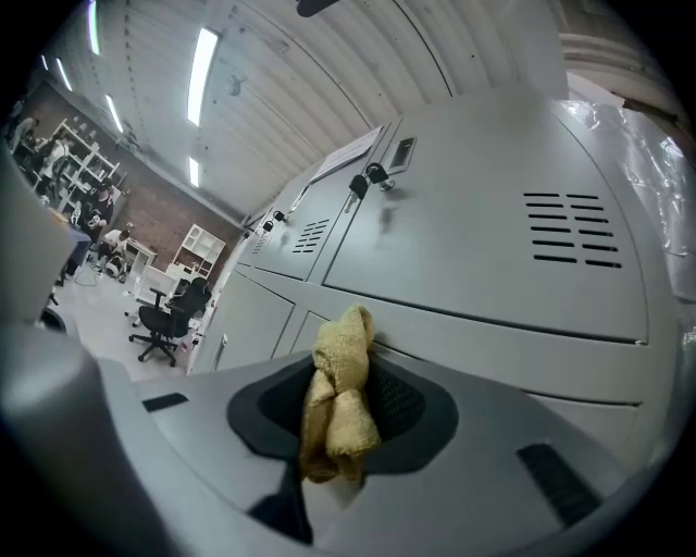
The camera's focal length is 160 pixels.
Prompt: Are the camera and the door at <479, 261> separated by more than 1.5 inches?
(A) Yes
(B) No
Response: A

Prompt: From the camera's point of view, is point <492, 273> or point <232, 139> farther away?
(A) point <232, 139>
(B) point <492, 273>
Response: A

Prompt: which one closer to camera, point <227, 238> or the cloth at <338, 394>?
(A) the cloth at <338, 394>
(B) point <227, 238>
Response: A

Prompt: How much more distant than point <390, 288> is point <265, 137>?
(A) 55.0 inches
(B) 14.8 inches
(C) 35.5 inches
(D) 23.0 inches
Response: A

